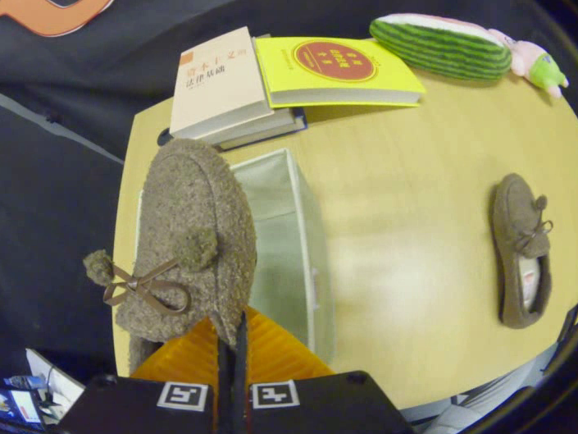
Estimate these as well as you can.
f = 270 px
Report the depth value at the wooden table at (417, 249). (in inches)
14.0in
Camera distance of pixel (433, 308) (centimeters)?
32.5cm
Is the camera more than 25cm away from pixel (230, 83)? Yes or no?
yes
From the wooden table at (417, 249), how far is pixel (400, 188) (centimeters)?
10.6cm
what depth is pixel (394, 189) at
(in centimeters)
38.6cm
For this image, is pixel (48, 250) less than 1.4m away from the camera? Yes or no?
yes
